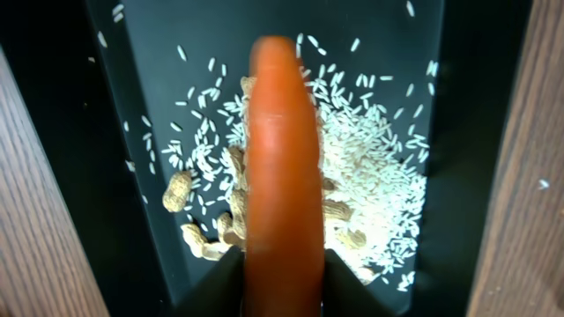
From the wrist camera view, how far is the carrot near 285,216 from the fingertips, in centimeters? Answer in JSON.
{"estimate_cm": 2.5}
